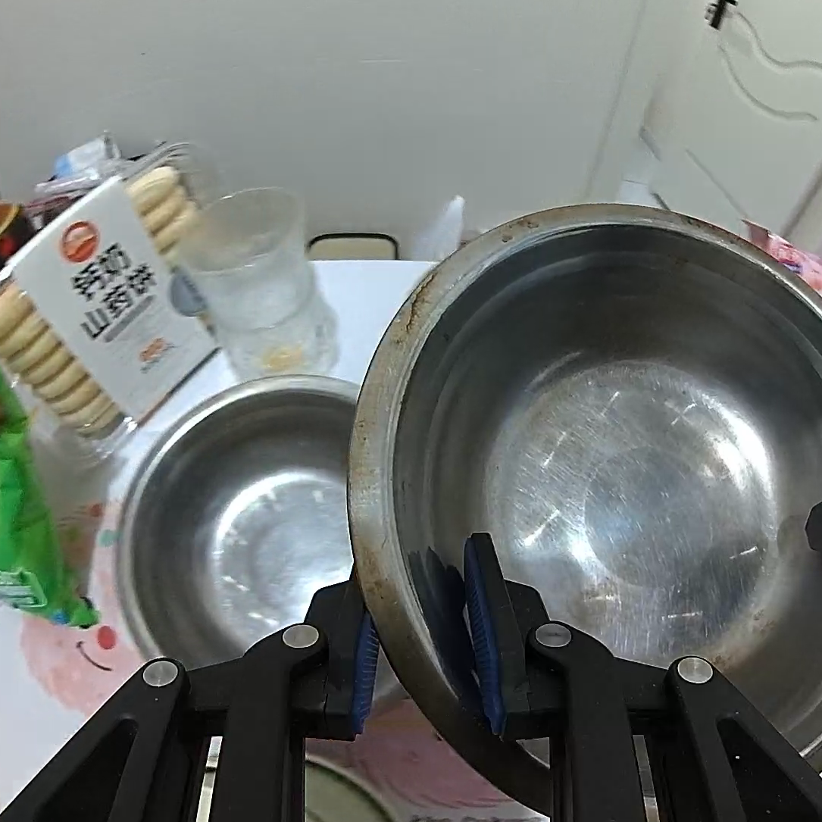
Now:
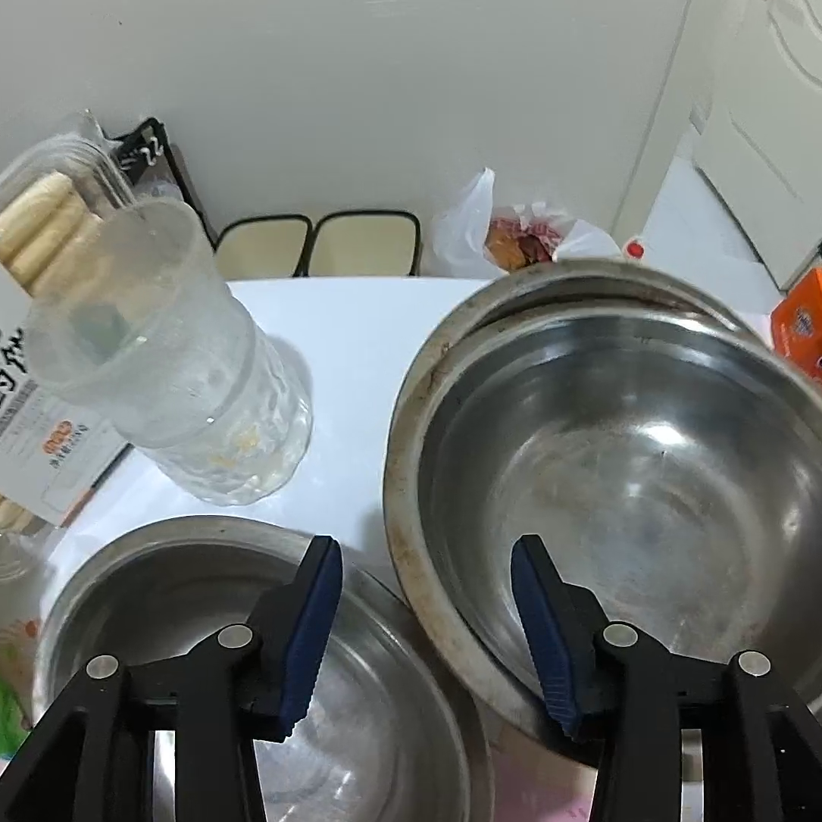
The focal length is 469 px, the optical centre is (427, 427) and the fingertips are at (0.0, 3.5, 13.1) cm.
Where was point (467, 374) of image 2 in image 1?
[459, 301]
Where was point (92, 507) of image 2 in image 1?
[165, 410]
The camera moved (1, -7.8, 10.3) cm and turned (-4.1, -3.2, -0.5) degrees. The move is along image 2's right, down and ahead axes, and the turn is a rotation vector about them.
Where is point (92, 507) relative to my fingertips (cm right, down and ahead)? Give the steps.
In image 1: (165, 410)
Lens distortion: too large to triangulate
Depth ~ 20.1 cm
Right of the camera ~ -17.9 cm
Down from the camera ~ 4.3 cm
From the fingertips = (right, down, depth) - fingertips = (-17.9, 4.3, 20.1) - (0.0, 3.5, 13.1) = (-17.9, 0.8, 7.0) cm
Between the fingers? no
